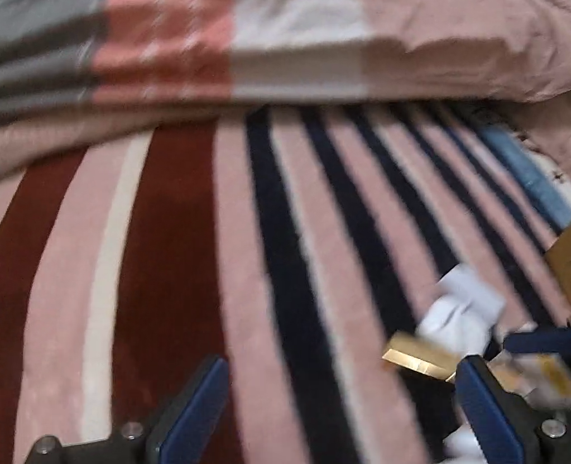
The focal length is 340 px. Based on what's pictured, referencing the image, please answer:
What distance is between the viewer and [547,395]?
17.0 centimetres

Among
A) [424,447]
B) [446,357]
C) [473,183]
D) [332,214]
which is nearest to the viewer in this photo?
[424,447]

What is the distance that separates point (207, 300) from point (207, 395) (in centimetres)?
12.5

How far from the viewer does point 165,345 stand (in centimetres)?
19.4

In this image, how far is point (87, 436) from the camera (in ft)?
0.48

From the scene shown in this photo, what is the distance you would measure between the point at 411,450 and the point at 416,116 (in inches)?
17.95

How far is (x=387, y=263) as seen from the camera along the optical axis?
259 mm

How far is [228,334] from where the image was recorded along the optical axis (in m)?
0.20

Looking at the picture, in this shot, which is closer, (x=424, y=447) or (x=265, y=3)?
(x=424, y=447)

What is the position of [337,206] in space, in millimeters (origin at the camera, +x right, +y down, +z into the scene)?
(46, -23, 302)

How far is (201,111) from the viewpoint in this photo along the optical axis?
0.38 meters

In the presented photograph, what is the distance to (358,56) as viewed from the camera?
375mm

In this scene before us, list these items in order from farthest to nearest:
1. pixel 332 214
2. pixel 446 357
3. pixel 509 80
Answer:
1. pixel 509 80
2. pixel 332 214
3. pixel 446 357

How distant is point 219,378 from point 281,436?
84 millimetres

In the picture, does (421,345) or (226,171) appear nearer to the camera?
(421,345)

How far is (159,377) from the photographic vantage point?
179mm

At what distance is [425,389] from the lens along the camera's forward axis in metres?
0.19

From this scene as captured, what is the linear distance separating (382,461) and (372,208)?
215mm

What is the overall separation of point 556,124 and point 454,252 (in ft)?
1.39

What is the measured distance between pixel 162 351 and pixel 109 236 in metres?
0.11

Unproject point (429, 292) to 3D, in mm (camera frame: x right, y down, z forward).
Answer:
(110, 46, 243)

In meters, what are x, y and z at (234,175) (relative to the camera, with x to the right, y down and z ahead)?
(-0.049, -0.054, 0.321)
